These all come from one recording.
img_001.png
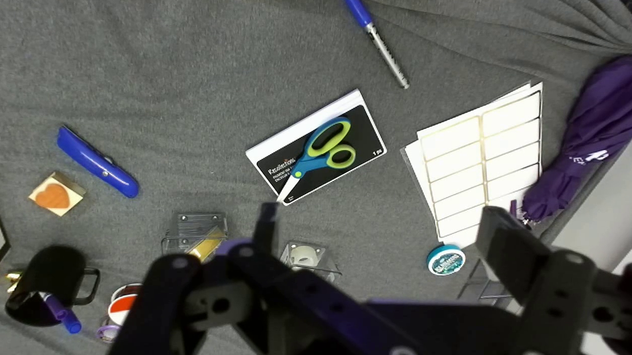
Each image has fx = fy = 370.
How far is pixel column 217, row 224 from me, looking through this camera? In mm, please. 656 millimeters.
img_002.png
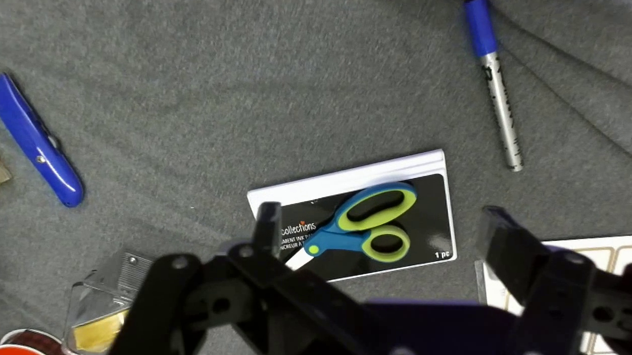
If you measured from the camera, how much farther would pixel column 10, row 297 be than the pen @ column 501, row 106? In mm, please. 146 millimeters.
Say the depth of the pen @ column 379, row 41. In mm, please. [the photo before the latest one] 510 millimeters.
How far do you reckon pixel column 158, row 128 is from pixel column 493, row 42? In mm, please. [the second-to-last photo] 510 millimeters.
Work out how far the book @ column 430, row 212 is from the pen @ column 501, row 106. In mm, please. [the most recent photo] 117 millimeters.
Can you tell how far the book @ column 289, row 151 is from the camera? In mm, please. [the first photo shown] 581 millimeters.
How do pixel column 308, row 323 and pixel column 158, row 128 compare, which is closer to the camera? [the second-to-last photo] Pixel column 308, row 323.
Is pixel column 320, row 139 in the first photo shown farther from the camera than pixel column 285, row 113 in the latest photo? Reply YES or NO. YES.
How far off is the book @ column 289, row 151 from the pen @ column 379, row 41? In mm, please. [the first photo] 208 millimeters.
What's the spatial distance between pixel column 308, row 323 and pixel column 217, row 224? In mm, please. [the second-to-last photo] 600 millimeters.
